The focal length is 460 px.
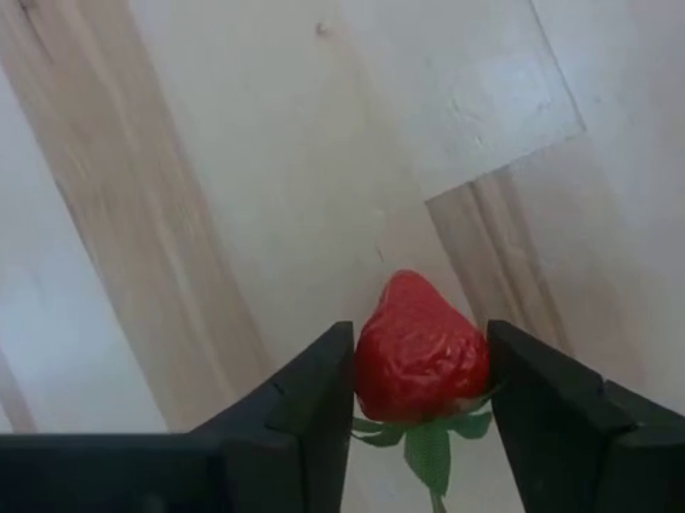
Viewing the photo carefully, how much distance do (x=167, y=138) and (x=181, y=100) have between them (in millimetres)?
11

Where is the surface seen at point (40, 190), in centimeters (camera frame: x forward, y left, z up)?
(13.5, 8.3, 1.8)

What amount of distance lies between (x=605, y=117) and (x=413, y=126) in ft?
0.16

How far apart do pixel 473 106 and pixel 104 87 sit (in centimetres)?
9.8

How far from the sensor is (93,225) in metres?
0.13

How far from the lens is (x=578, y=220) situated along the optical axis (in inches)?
4.41

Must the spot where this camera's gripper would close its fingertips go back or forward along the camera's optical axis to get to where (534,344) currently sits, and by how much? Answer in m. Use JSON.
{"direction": "back", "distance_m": 0.021}

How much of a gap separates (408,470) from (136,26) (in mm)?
139

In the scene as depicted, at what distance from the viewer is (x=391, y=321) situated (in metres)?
0.10

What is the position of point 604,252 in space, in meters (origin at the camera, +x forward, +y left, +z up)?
(0.111, -0.066, 0.001)

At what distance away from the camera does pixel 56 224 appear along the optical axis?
5.30 inches

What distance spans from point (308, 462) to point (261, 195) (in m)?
0.08

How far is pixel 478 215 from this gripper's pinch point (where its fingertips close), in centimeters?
3.5

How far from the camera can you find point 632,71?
0.354ft

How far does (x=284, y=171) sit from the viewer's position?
0.12 metres

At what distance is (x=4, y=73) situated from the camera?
0.440ft

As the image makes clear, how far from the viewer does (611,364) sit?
11.3cm

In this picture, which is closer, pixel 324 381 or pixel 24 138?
pixel 324 381

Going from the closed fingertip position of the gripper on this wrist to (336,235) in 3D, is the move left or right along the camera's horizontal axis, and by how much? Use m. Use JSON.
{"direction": "left", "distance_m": 0.020}

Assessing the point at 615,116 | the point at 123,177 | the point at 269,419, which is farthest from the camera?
the point at 123,177

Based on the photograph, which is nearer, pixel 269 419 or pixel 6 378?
pixel 269 419

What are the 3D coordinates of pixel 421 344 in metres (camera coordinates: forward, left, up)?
(0.092, -0.016, -0.018)

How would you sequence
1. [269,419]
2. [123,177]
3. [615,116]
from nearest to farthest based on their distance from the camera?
[269,419] → [615,116] → [123,177]

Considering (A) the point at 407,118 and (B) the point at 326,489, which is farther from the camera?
(A) the point at 407,118

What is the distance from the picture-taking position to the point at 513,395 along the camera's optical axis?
8.4 centimetres

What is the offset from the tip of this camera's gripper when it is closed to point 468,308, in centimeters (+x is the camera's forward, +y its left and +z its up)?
(1.0, -1.4, 0.6)

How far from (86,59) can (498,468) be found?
15.6cm
